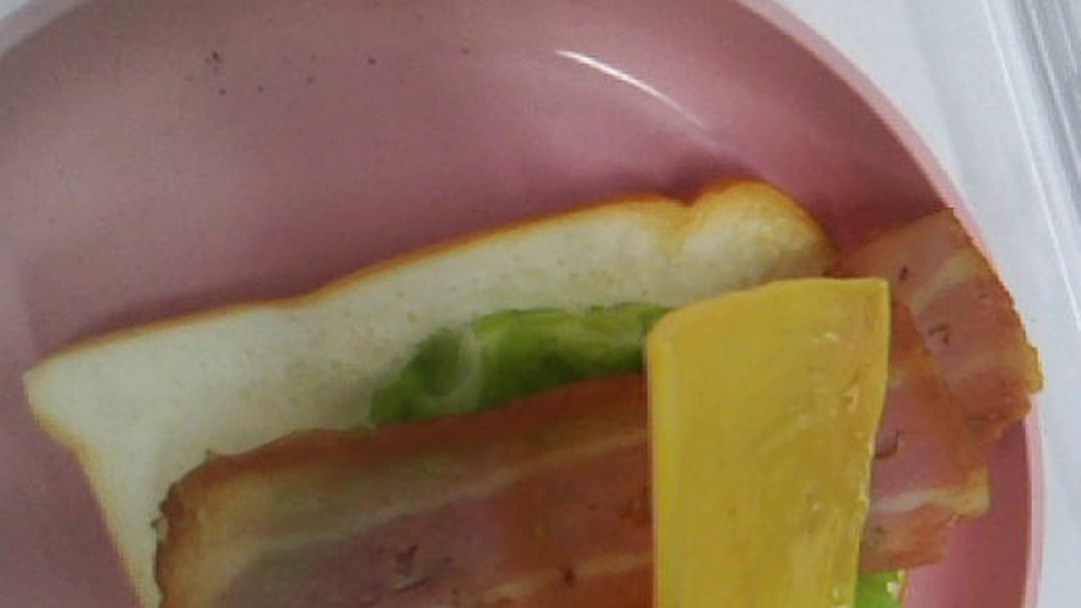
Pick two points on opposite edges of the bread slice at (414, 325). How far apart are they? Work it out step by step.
Physical size ~ 9.8 cm
Endpoints: (96, 491), (661, 197)
Size in the image = sqrt((661 - 96)**2 + (491 - 197)**2) = 637 px
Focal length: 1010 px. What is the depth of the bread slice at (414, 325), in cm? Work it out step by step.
Distance from the camera = focal length * physical size / size in the image = 1010 * 9.8 / 637 = 15.5 cm
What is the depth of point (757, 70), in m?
0.171
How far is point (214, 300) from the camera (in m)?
0.165
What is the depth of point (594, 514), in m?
0.162
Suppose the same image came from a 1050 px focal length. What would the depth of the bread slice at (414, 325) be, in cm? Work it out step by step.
Distance from the camera = focal length * physical size / size in the image = 1050 * 9.8 / 637 = 16.2 cm
